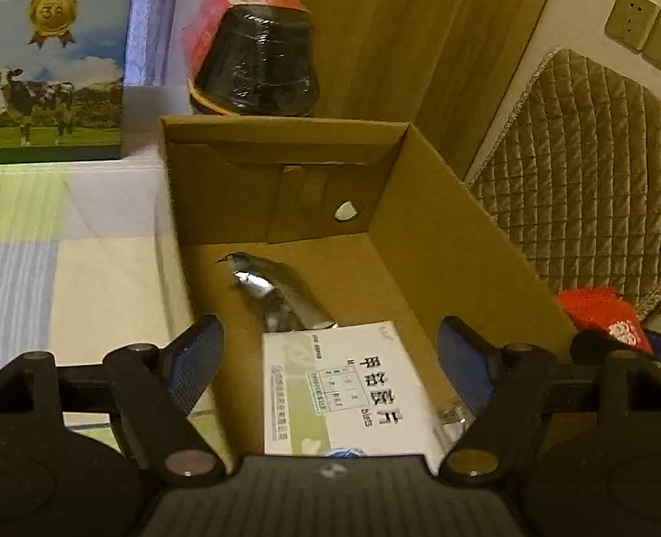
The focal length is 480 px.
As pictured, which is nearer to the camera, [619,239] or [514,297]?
[514,297]

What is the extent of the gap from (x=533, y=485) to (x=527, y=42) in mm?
908

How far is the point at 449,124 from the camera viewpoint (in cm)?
86.4

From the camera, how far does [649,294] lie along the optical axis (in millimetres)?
571

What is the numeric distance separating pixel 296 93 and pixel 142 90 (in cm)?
26.6

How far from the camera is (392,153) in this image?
1.328ft

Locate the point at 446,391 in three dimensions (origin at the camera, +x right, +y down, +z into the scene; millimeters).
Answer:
(92, 100, 371)

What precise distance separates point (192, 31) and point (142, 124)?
0.429 feet

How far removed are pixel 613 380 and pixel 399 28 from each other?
0.693 m

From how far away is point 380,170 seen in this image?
1.370 feet

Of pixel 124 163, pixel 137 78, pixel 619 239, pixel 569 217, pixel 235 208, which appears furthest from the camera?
pixel 137 78

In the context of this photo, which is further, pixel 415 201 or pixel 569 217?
pixel 569 217

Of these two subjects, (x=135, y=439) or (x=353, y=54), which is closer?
(x=135, y=439)

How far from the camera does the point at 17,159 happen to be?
0.404m

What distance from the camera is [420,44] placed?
694 millimetres

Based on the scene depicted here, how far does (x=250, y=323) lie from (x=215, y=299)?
0.112 ft

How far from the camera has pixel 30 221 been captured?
14.52 inches

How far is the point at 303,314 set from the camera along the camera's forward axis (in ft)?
1.027

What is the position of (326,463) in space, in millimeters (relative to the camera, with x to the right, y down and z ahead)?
(-1, 28, 65)

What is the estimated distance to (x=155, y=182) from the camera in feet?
1.483

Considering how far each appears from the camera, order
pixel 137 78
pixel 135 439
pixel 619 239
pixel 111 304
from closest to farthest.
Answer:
pixel 135 439
pixel 111 304
pixel 619 239
pixel 137 78

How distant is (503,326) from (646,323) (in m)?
0.501

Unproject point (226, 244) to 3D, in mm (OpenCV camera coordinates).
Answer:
(-92, -20, 418)
